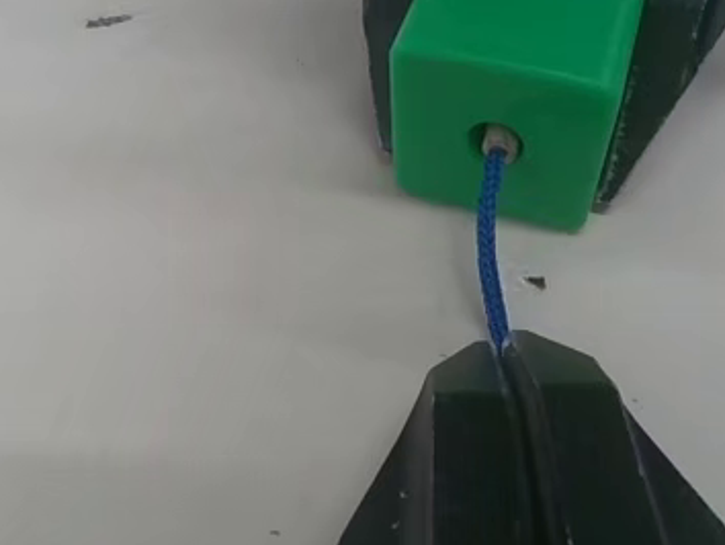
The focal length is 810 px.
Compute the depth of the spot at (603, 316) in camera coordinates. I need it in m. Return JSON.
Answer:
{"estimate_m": 0.111}
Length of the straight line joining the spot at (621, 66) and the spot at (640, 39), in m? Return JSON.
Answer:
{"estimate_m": 0.010}
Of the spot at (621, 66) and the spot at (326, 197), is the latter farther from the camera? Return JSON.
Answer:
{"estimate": true}
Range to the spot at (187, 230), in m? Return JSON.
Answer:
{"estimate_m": 0.124}
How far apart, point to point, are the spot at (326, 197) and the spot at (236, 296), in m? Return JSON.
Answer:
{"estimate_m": 0.021}
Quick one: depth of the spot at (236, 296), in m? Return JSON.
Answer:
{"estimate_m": 0.116}
